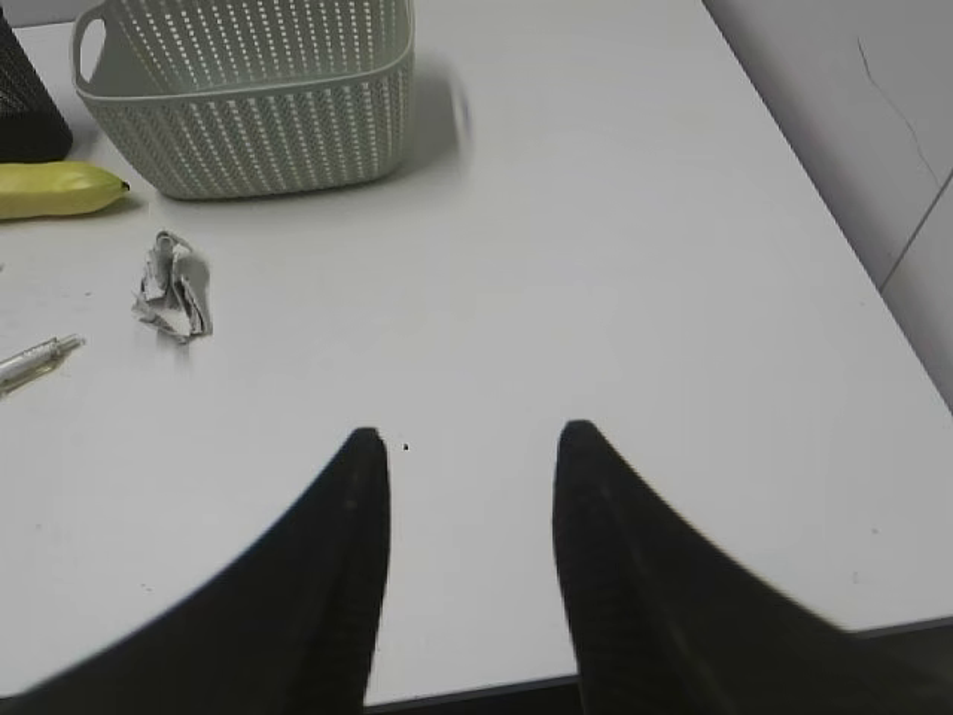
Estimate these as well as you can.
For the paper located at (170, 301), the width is 0.036 m.
